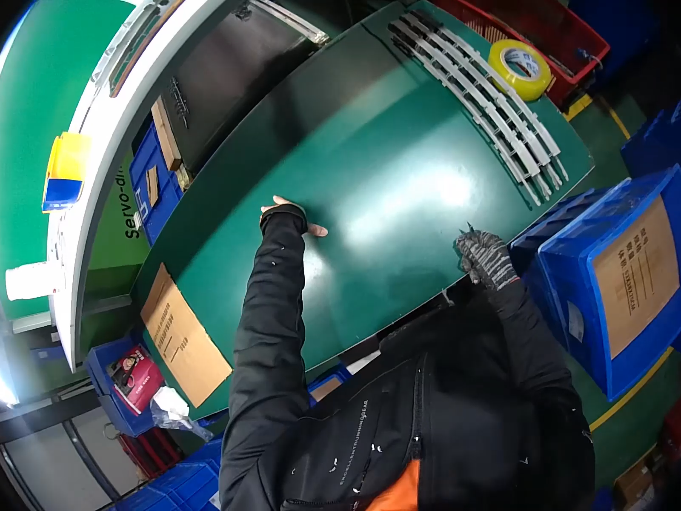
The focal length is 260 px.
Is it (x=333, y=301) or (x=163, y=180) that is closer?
(x=333, y=301)

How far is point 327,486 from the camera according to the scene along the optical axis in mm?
157

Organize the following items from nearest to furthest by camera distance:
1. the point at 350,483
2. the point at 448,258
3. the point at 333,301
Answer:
the point at 350,483
the point at 448,258
the point at 333,301

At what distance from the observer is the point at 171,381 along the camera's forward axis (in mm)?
768

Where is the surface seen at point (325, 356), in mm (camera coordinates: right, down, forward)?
(-32, 221, 540)

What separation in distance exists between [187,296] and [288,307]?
510 mm

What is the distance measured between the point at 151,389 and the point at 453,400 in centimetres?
112.7

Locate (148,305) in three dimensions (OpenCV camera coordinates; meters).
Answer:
(-0.708, 0.181, 0.756)

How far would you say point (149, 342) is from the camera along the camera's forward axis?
824 mm

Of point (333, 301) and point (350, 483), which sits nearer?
point (350, 483)

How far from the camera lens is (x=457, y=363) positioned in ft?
0.90

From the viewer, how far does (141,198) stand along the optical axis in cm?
86.6

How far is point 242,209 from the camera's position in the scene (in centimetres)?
57.6

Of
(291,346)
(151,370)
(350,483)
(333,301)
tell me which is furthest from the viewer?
(151,370)

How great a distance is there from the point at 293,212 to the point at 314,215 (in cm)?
11.5

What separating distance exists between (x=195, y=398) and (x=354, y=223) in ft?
2.67

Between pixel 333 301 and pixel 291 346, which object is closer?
pixel 291 346

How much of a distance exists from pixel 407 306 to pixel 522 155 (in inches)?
13.72

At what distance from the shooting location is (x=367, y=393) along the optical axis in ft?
0.83

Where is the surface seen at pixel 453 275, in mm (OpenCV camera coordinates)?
(205, 35, 441)

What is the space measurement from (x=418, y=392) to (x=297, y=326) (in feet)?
0.62

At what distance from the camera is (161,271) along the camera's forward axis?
0.71 meters

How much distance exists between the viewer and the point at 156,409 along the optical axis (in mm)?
892
